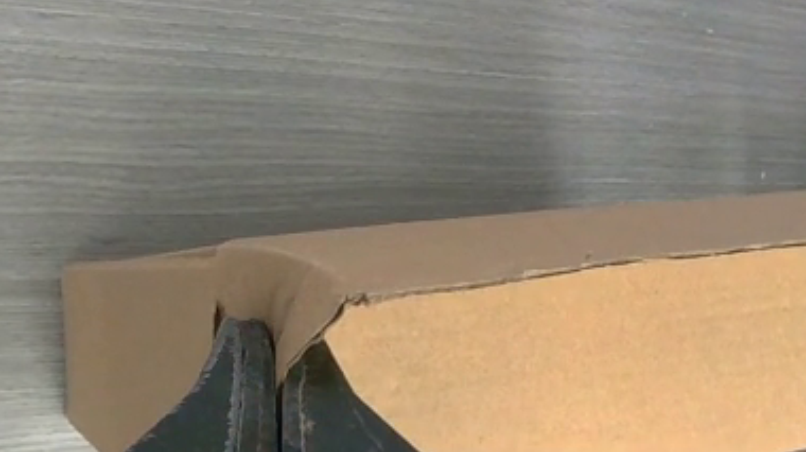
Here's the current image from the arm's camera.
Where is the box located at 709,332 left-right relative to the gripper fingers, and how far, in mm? Close to 112 millimetres right.
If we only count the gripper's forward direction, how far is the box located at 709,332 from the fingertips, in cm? Still 3.7 centimetres.
